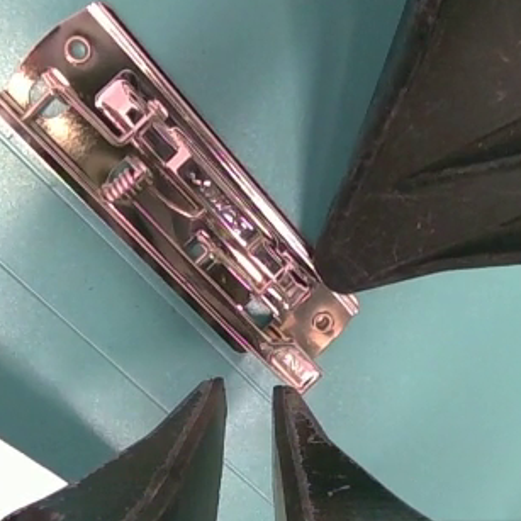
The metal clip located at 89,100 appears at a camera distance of 0.145 metres.
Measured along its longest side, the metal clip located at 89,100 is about 0.099 metres.
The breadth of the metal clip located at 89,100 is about 0.031 metres.
